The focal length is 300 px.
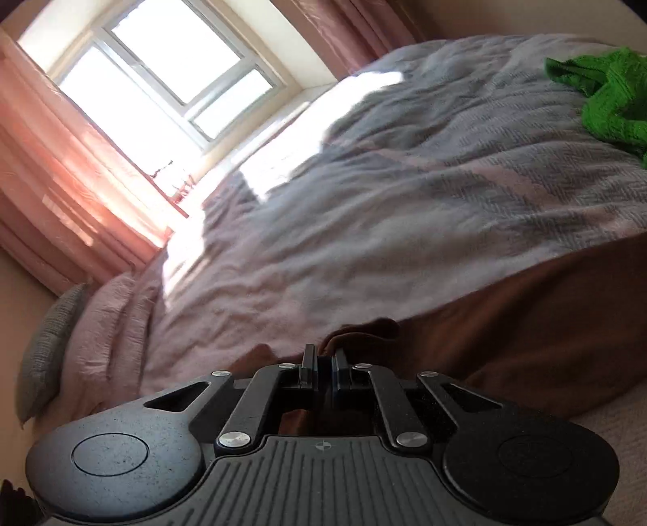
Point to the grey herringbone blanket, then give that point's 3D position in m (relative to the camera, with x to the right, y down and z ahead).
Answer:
(425,194), at (0.123, -0.104, 0.342)

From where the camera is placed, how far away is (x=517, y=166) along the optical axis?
26.9cm

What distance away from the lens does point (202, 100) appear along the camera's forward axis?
1.872m

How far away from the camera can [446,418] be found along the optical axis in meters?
0.066

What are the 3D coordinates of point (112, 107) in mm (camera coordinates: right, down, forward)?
(-1545, -1273, 1553)

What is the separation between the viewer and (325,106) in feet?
2.864

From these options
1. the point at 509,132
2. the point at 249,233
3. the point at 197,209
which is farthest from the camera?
the point at 197,209

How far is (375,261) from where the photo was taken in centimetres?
33.5

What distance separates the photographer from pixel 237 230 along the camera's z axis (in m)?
0.691

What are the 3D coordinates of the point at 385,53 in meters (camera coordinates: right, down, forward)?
(0.348, -1.267, 1.317)

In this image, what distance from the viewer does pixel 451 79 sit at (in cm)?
50.3

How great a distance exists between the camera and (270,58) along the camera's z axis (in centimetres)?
183.5

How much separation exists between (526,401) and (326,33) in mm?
1751

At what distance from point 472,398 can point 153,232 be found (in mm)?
1733

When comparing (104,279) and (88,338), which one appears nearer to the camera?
(88,338)

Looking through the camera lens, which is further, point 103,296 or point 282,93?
point 282,93

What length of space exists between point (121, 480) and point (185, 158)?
242.0cm

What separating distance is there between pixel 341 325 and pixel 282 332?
0.302ft

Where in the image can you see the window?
(162, 69)
